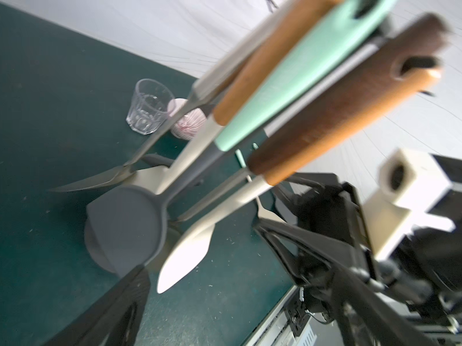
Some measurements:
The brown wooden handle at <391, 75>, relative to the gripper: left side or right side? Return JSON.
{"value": "right"}
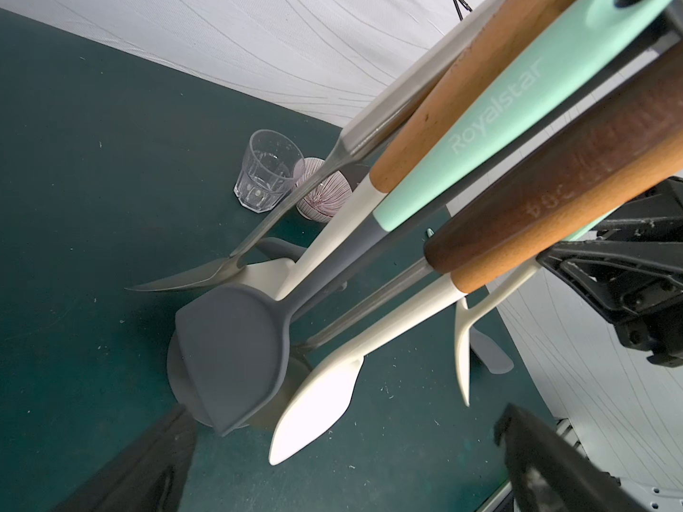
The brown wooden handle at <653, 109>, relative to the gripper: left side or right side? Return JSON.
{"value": "right"}
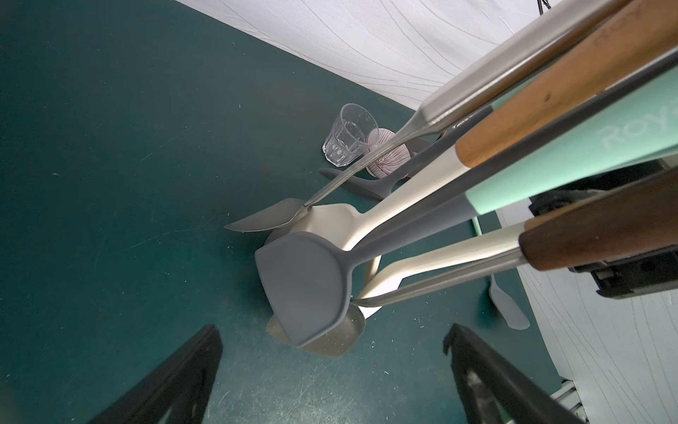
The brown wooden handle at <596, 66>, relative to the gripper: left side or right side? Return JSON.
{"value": "right"}
